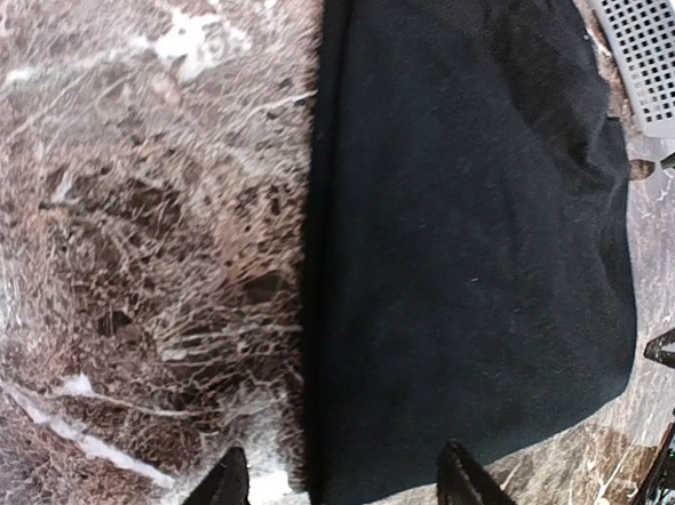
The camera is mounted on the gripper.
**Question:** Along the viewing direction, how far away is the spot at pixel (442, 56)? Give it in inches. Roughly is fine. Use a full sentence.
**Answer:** From where the picture was taken, the spot at pixel (442, 56) is about 6 in away.

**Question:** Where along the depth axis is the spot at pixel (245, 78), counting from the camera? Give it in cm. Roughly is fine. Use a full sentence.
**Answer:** The camera sees the spot at pixel (245, 78) at a depth of 12 cm.

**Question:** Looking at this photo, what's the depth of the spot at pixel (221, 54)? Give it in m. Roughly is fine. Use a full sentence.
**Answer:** The z-distance from the camera to the spot at pixel (221, 54) is 0.12 m.

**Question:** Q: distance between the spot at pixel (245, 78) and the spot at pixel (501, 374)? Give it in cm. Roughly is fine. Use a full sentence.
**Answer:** The vector from the spot at pixel (245, 78) to the spot at pixel (501, 374) has a length of 16 cm.

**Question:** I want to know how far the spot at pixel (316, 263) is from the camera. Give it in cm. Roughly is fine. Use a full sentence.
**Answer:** The range from the camera to the spot at pixel (316, 263) is 13 cm.

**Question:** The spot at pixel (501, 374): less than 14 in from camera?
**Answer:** yes

